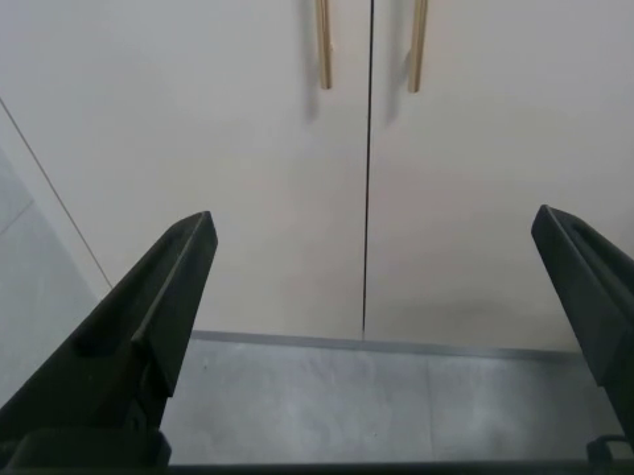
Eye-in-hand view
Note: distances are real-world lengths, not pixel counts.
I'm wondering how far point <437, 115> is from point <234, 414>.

56.5 cm

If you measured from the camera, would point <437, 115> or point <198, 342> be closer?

Point <437, 115>

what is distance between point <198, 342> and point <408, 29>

64.3 cm

